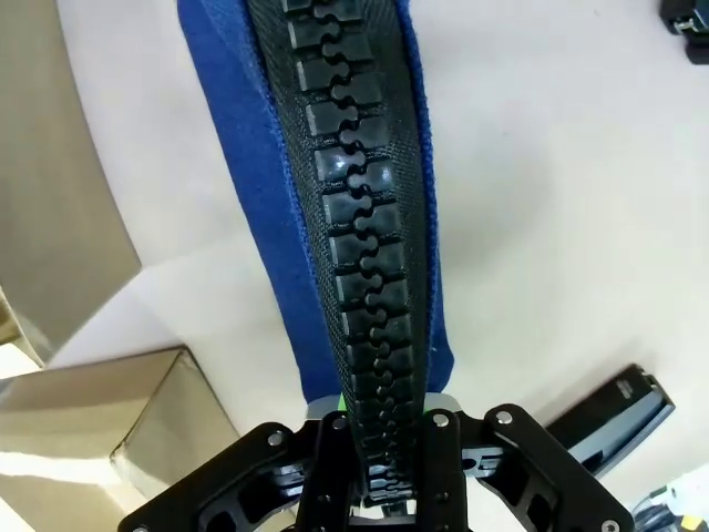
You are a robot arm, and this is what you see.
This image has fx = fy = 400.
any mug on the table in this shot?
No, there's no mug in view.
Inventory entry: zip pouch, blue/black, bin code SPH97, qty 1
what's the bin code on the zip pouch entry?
SPH97
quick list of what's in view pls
blue item with big black zipper, brown cardboard boxes, black gripper, black and grey gadget, white surface
Estimate the camera's range to point [401, 441]. Measure in inches. Digits only.
3.9
Depth reading at point [287, 227]? Measure in inches. Digits only.
6.1
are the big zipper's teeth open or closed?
closed, teeth meshed together
How far into the scene is point [373, 221], counting from the camera? Measure in inches. Digits only.
2.8
Which is nearer to us in this shot, point [117, 185] or the navy zipper-styled pouch @ [345, 188]?
navy zipper-styled pouch @ [345, 188]
